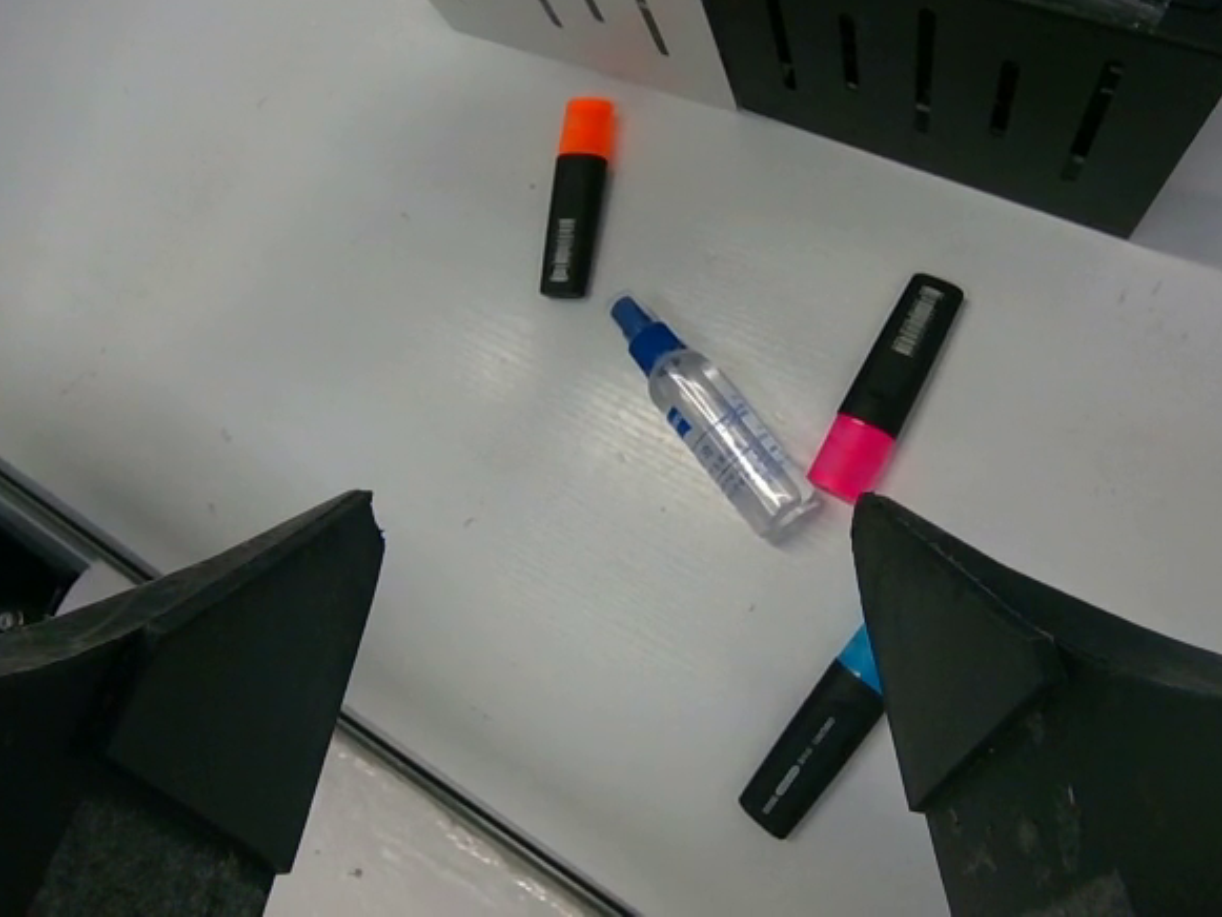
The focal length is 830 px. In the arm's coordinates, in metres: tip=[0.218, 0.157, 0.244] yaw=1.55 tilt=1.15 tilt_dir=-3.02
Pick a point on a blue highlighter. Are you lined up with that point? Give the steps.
Blue highlighter: pixel (833, 718)
Spot straight below the gripper: (791, 579)
Offset right in the picture ~ 0.017 m
Offset up in the picture ~ -0.056 m
Picture right, in the arm's axes = (cos(yaw), sin(yaw)) = (cos(1.55), sin(1.55)) = (0.021, 1.000)
Picture up, in the arm's axes = (-sin(yaw), cos(yaw)) = (-1.000, 0.021)
Move = offset right * picture right + offset up * picture up = 0.017 * (0.021, 1.000) + (-0.056) * (-1.000, 0.021) = (0.056, 0.016) m
Target = tip + move = (0.218, 0.157) + (0.056, 0.016) = (0.274, 0.173) m
Length of the move = sqrt(0.056**2 + 0.016**2) = 0.058 m
Lined up (within 0.02 m)? 0.058 >= 0.02, so no
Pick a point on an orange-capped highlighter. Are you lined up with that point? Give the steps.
Orange-capped highlighter: pixel (587, 133)
Spot straight below the gripper: (791, 579)
Offset right in the picture ~ -0.091 m
Offset up in the picture ~ 0.222 m
Picture right, in the arm's axes = (cos(yaw), sin(yaw)) = (cos(1.55), sin(1.55)) = (0.021, 1.000)
Picture up, in the arm's axes = (-sin(yaw), cos(yaw)) = (-1.000, 0.021)
Move = offset right * picture right + offset up * picture up = -0.091 * (0.021, 1.000) + 0.222 * (-1.000, 0.021) = (-0.224, -0.086) m
Target = tip + move = (0.218, 0.157) + (-0.224, -0.086) = (-0.006, 0.071) m
Length of the move = sqrt((-0.224)**2 + (-0.086)**2) = 0.240 m
Lined up (within 0.02 m)? 0.240 >= 0.02, so no
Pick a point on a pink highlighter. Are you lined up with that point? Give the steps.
Pink highlighter: pixel (876, 406)
Spot straight below the gripper: (791, 579)
Offset right in the picture ~ 0.041 m
Offset up in the picture ~ 0.070 m
Picture right, in the arm's axes = (cos(yaw), sin(yaw)) = (cos(1.55), sin(1.55)) = (0.021, 1.000)
Picture up, in the arm's axes = (-sin(yaw), cos(yaw)) = (-1.000, 0.021)
Move = offset right * picture right + offset up * picture up = 0.041 * (0.021, 1.000) + 0.070 * (-1.000, 0.021) = (-0.069, 0.042) m
Target = tip + move = (0.218, 0.157) + (-0.069, 0.042) = (0.149, 0.199) m
Length of the move = sqrt((-0.069)**2 + 0.042**2) = 0.081 m
Lined up (within 0.02 m)? 0.081 >= 0.02, so no
